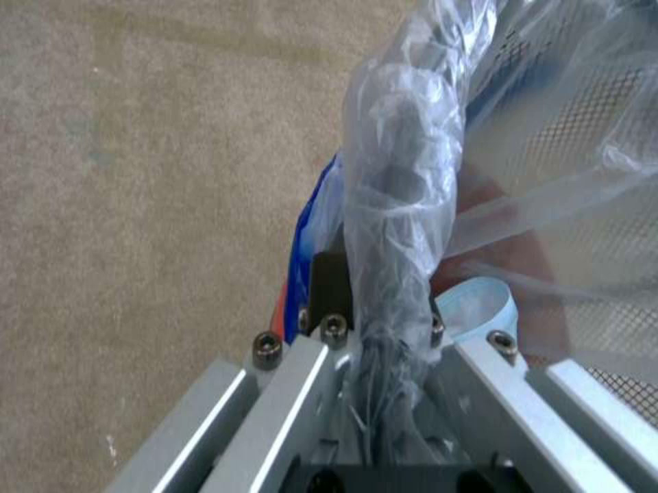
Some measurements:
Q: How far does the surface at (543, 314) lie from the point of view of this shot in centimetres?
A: 22.2 cm.
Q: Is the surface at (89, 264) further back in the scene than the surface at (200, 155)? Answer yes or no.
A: No.
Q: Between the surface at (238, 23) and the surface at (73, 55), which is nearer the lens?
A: The surface at (73, 55).
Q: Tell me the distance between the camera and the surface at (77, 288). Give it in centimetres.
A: 40.1 cm.
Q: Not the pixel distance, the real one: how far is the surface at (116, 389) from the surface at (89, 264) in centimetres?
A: 12.5 cm.
